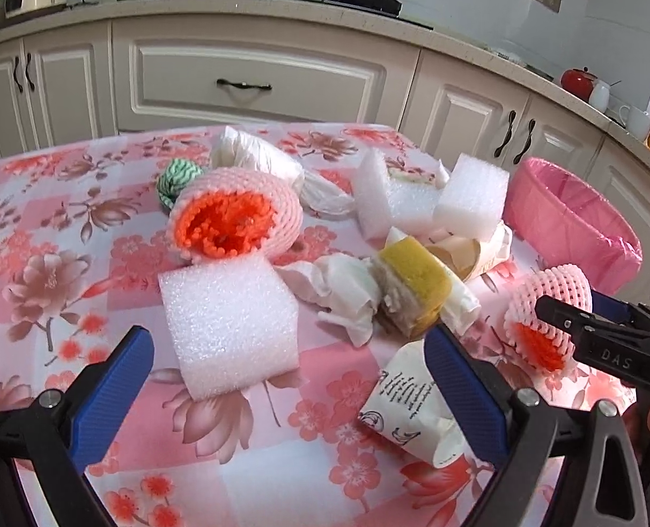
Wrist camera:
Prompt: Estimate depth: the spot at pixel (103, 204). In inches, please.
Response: 11 inches.

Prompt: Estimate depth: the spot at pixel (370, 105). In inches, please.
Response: 27 inches.

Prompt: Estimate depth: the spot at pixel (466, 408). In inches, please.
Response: 3 inches.

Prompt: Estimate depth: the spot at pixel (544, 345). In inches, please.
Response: 8 inches.

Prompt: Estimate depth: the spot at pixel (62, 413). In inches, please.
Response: 2 inches.

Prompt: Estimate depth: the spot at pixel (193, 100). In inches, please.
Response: 27 inches.

